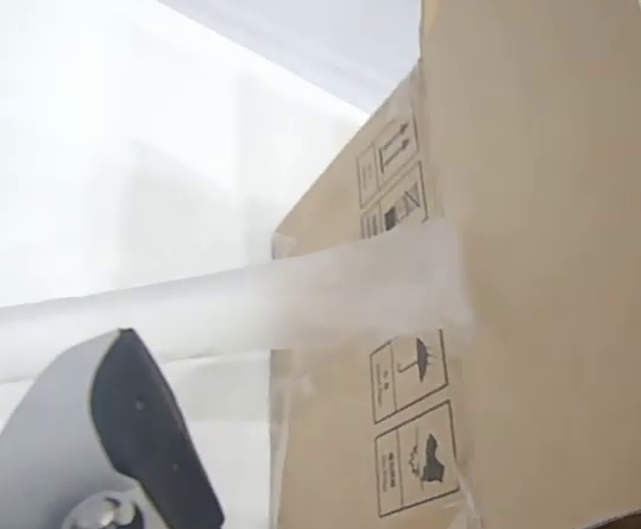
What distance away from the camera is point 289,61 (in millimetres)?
1590

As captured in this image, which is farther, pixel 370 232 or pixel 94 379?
pixel 370 232

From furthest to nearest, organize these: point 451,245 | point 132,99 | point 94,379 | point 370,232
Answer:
point 132,99 → point 370,232 → point 451,245 → point 94,379

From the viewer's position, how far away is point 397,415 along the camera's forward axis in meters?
0.22

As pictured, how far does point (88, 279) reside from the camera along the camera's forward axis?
12.71 inches

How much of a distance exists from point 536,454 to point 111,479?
0.336ft

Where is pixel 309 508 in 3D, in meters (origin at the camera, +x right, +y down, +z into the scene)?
(-0.006, 0.115, 0.262)

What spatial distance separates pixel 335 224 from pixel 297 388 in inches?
3.53

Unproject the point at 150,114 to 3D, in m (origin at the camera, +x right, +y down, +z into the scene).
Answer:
(-0.107, -0.095, 0.404)

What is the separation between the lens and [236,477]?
0.989 feet

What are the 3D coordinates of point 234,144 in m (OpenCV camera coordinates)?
(-0.058, -0.083, 0.430)

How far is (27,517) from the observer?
0.09 m

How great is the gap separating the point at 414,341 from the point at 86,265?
0.632 ft

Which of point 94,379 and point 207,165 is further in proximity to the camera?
point 207,165

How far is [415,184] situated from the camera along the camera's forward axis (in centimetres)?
25.3

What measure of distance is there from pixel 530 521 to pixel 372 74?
1753 mm

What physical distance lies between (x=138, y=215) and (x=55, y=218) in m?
0.04

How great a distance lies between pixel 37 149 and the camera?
0.35 m

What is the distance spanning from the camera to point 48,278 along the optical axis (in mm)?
313

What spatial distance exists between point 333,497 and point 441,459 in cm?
7.5

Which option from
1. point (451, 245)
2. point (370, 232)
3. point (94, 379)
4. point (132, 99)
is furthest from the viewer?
point (132, 99)

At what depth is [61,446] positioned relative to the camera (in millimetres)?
92
